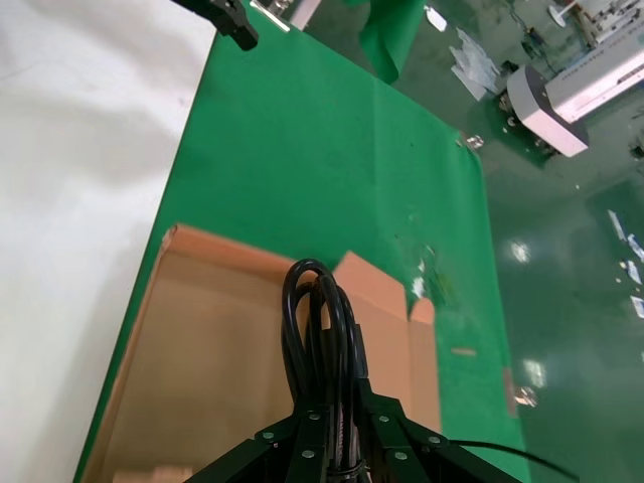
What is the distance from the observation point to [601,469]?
6.325 feet

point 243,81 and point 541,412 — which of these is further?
point 541,412

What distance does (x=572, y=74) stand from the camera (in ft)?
8.587

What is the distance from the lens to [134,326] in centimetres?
36.5

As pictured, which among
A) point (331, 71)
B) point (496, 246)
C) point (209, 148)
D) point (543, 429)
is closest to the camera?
point (209, 148)

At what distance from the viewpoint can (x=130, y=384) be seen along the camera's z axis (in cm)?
34.8

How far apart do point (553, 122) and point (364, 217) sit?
2634 millimetres

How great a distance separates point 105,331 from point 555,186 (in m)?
3.205

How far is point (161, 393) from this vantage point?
14.18 inches

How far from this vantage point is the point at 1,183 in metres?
0.351

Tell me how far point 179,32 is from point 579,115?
2.945m

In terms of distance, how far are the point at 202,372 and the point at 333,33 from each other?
2.041 metres

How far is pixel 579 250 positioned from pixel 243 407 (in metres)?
2.937

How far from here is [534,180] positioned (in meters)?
2.734

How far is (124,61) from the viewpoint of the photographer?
47.5 cm

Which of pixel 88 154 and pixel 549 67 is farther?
pixel 549 67

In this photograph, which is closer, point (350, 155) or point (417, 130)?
point (350, 155)

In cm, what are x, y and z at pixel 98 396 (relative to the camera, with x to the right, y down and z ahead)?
(-19.0, 12.8, 32.8)

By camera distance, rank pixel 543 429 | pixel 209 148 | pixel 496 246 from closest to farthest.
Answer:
pixel 209 148, pixel 543 429, pixel 496 246

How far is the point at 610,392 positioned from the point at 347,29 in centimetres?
251.5

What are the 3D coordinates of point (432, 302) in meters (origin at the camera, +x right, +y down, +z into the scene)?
(0.168, 0.090, 0.611)

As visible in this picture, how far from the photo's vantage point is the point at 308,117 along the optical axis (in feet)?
2.033

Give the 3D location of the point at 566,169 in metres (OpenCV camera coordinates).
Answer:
(1.925, -0.594, 3.109)
